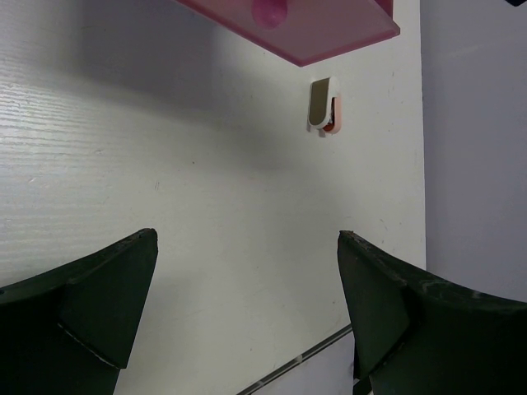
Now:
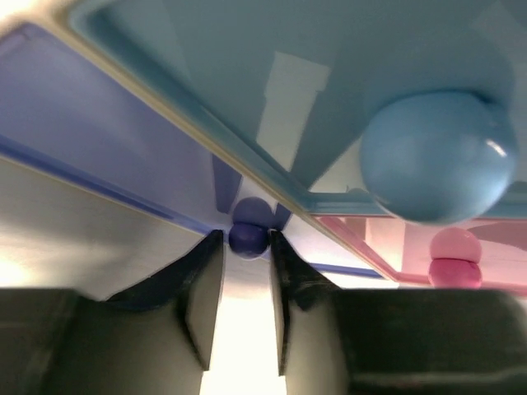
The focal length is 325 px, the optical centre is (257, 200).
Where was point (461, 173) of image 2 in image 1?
out of view
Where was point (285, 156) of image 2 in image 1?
out of view
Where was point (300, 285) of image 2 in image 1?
on the gripper
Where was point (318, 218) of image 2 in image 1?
out of view
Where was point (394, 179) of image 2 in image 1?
out of view
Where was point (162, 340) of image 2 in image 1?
on the gripper
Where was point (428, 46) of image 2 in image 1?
out of view
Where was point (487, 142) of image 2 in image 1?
out of view
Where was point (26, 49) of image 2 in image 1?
out of view
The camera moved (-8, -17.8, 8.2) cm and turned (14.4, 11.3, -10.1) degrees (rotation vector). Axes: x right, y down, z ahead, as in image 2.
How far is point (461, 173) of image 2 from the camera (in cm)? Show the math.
Same point in image 1: out of view, so can't triangulate
Depth ≈ 6.1 cm
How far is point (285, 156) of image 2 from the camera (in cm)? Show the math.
Same point in image 1: out of view, so can't triangulate
Depth ≈ 9.6 cm
